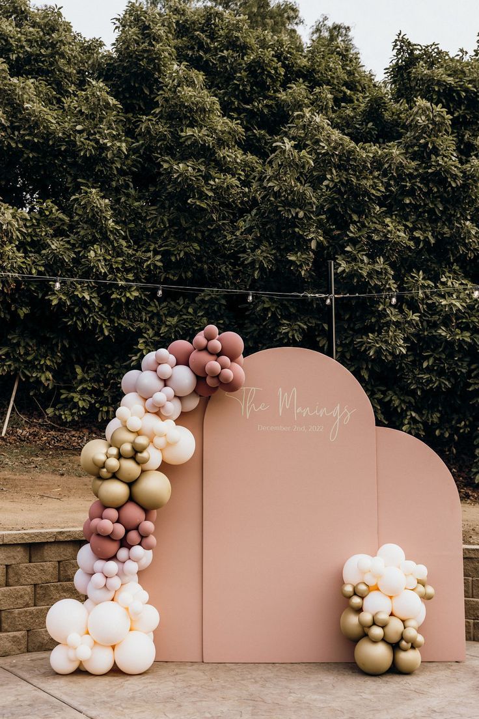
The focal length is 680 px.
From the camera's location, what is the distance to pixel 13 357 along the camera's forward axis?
39.9ft

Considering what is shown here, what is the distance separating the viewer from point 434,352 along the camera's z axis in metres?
11.3

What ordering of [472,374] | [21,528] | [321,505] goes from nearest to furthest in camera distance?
[321,505] → [21,528] → [472,374]

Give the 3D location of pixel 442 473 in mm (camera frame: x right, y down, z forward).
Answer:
(1448, 808, 4836)

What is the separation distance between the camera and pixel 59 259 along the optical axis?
11602mm

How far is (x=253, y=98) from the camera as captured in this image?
14.3 m

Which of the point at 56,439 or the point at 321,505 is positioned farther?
the point at 56,439

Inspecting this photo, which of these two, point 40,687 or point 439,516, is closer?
point 40,687

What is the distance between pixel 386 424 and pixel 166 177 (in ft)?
19.2

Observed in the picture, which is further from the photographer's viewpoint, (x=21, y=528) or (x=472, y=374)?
(x=472, y=374)

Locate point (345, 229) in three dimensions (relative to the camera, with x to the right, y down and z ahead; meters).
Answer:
(1.83, -2.25, 11.78)

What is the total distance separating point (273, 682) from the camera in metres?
4.23

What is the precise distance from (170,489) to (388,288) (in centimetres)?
770

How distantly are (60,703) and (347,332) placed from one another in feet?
28.3

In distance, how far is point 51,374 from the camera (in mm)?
12320

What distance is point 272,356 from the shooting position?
4.94m

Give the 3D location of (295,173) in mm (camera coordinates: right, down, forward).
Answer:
(933, -3079, 11258)

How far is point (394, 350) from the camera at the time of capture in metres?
11.0

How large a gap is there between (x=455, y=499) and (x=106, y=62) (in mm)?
12046

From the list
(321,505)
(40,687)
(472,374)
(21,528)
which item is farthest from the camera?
(472,374)

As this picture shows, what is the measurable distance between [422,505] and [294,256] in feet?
23.4

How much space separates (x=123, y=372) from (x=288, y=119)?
20.6 ft

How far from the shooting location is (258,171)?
12336 millimetres
